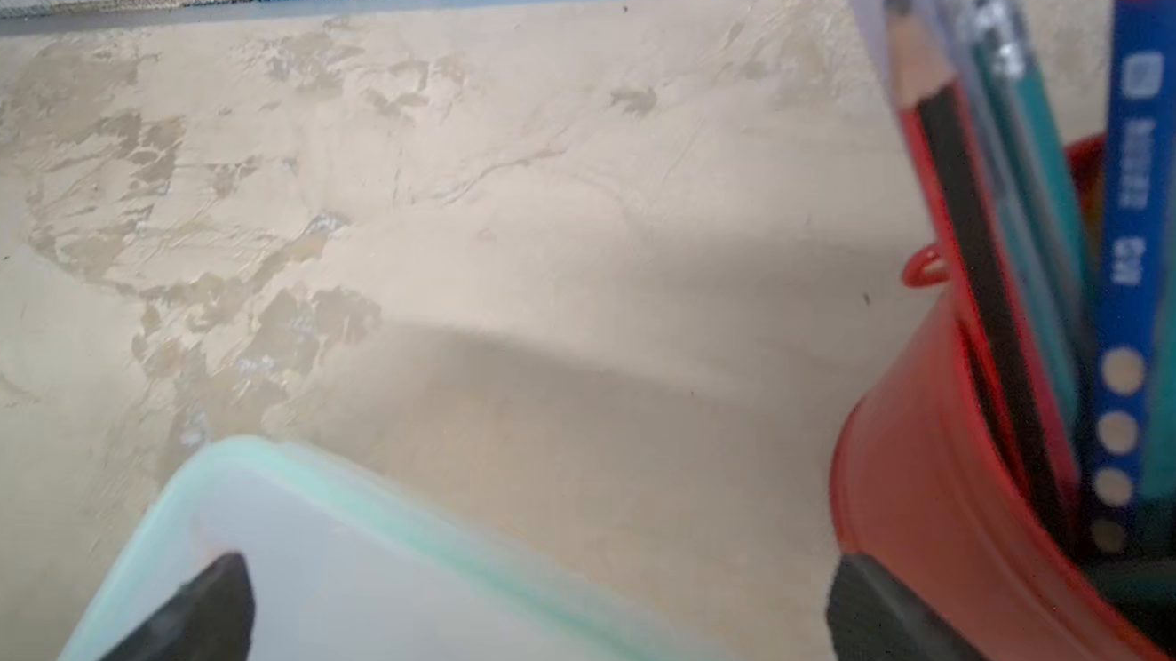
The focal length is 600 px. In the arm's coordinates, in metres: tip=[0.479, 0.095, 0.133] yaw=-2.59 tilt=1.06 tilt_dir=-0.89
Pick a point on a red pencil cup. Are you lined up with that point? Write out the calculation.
Red pencil cup: at (995, 561)
Where the gripper would land if lowered vertically: (628, 640)
Offset right in the picture: about 0.071 m
Offset up in the picture: about 0.006 m
Picture right, in the arm's axes = (cos(yaw), sin(yaw)) = (cos(-2.59), sin(-2.59)) = (-0.852, -0.524)
Picture up, in the arm's axes = (-sin(yaw), cos(yaw)) = (0.524, -0.852)
Move = offset right * picture right + offset up * picture up = 0.071 * (-0.852, -0.524) + 0.006 * (0.524, -0.852) = (-0.057, -0.042) m
Target = tip + move = (0.479, 0.095) + (-0.057, -0.042) = (0.422, 0.053) m
Distance to move = sqrt((-0.057)^2 + (-0.042)^2) = 0.071 m
Lined up (within 0.02 m)? 0.071 >= 0.02, so no
